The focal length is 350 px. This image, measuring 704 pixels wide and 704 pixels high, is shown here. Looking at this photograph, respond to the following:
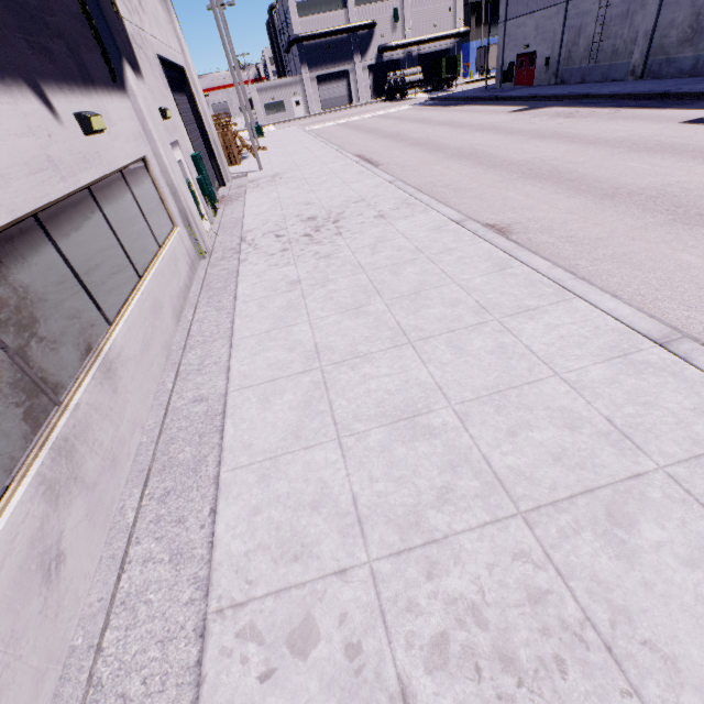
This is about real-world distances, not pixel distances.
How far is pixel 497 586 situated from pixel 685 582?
3.87 feet

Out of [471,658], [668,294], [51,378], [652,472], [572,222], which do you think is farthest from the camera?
[572,222]

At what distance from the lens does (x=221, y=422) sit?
437 cm

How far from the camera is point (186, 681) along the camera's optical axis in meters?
2.43

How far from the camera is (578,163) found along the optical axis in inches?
435

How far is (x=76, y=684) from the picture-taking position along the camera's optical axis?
2465mm

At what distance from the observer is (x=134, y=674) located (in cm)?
251

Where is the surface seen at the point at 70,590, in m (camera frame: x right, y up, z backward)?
(-2.23, -1.89, -2.79)

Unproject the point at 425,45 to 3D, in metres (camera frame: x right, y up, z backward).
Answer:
(10.99, 46.02, -52.88)

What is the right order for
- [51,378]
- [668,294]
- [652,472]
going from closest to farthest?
1. [652,472]
2. [51,378]
3. [668,294]

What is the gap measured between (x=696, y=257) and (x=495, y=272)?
3219 mm

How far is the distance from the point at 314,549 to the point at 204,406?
2.61 meters

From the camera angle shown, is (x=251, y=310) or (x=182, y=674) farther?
(x=251, y=310)

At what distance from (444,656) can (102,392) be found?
13.0 feet

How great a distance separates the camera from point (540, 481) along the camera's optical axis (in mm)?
2977

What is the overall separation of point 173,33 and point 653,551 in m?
20.5

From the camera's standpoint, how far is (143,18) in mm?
10000

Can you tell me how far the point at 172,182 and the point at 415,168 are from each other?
9.70 metres

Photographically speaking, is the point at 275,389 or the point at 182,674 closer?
the point at 182,674

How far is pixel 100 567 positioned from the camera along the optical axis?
311 centimetres

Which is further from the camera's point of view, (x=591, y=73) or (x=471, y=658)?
(x=591, y=73)

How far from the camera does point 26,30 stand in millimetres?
4242

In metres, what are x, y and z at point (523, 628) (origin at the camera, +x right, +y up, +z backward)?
(1.09, -1.76, -2.24)
